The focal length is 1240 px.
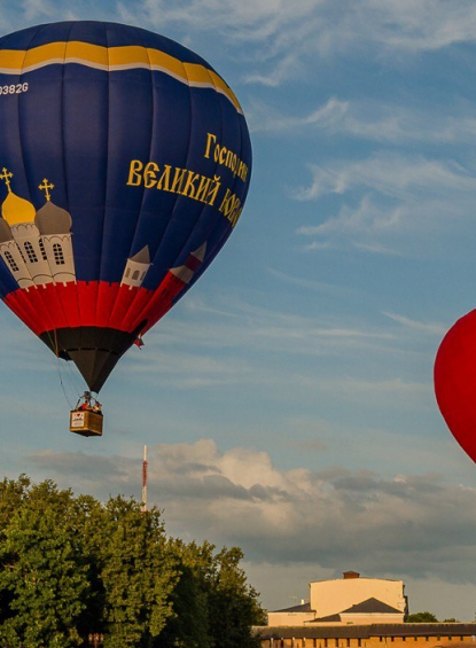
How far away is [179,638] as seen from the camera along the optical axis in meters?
62.2

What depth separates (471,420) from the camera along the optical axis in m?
37.2

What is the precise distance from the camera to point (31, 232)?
4200cm

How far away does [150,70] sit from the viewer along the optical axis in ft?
141

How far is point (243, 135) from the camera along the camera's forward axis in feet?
152

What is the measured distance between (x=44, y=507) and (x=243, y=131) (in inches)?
1160

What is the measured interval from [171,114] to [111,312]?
23.5 ft

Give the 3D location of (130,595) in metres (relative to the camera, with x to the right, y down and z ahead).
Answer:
(-4.92, 12.41, 56.51)

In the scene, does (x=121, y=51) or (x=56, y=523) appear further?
(x=56, y=523)

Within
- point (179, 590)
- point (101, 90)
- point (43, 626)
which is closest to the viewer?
point (101, 90)

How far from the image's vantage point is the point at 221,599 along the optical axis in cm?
7825

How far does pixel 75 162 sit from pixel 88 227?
224 cm

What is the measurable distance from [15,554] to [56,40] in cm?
2491

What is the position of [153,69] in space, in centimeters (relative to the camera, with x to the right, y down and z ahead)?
(-296, -887, 4301)

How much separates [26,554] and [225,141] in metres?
21.4

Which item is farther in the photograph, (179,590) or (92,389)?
(179,590)

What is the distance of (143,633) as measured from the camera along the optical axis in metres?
58.0

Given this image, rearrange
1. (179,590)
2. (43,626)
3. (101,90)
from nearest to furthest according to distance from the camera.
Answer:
(101,90) < (43,626) < (179,590)

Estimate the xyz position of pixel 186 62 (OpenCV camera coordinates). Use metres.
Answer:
(-1.86, -9.41, 44.40)

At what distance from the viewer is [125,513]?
61.3 m

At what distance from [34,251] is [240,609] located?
4295cm

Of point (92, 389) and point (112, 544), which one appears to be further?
point (112, 544)

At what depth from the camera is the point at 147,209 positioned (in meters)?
42.2
